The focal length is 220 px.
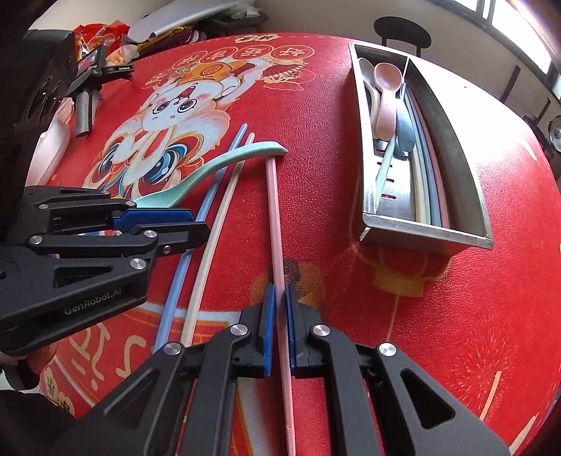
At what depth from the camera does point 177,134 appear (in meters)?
0.203

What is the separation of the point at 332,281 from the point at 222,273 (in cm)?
7.2

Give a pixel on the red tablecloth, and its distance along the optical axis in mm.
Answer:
(438,315), 112 mm

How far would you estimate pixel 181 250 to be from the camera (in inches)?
4.66

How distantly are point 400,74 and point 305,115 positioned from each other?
150 mm

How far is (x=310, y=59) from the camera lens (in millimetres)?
250

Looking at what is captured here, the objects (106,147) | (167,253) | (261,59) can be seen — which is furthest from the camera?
(261,59)

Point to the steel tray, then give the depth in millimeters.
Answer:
(420, 233), 96 millimeters

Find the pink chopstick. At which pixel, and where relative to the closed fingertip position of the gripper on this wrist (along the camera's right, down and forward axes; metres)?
[275,224], offset (-0.003, -0.042, 0.017)

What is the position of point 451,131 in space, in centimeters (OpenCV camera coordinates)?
(15.1, -8.9, 12.7)

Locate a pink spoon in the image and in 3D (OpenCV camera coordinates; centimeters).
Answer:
[385, 91], at (10.9, -14.5, 16.5)

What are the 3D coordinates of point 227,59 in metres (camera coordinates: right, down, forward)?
(-0.090, -0.306, 0.279)

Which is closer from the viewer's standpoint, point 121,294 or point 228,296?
point 121,294

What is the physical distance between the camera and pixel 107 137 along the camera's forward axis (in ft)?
0.777

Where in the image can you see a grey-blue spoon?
(405, 126)

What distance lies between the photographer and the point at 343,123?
18.4 centimetres

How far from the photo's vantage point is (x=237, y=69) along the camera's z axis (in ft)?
0.833

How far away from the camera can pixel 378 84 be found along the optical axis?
180 mm

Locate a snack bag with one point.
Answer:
(91, 35)

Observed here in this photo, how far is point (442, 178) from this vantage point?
0.481 feet

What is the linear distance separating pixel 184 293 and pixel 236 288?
0.126ft

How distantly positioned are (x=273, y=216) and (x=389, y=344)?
0.108 m

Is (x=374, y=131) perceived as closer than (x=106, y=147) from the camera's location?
Yes
